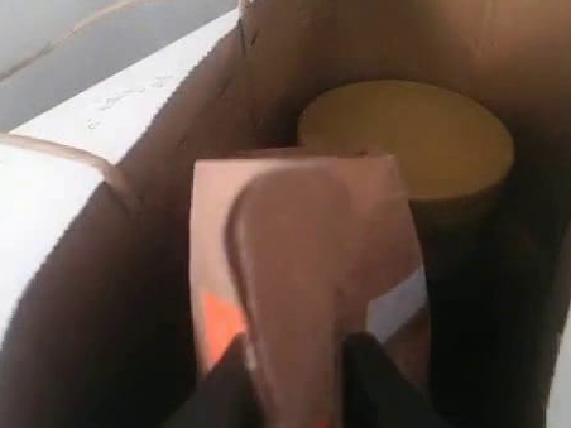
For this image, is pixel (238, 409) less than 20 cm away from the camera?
Yes.
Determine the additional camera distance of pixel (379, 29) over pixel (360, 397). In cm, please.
Approx. 19.1 cm.
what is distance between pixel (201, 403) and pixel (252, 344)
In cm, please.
Approx. 1.6 cm.
